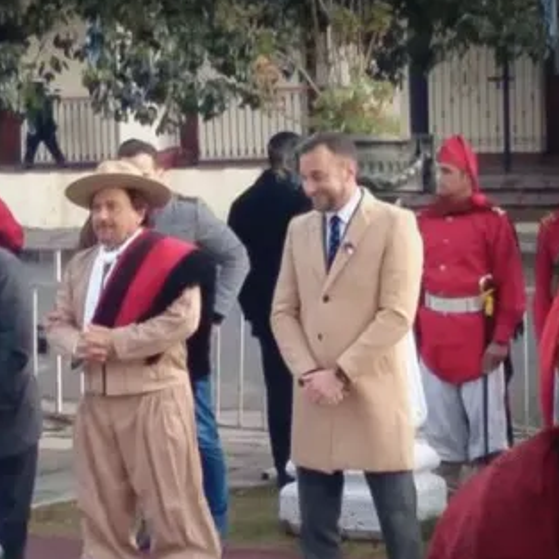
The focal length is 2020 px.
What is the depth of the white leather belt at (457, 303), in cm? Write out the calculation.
Edges: (423, 303), (483, 305)
Real span ~ 28.9 cm
Apparent span = sqrt((483 - 423)**2 + (305 - 303)**2) = 60 px
Distance from the camera = focal length * real span / apparent span = 2020 * 28.9 / 60 = 973.0 cm
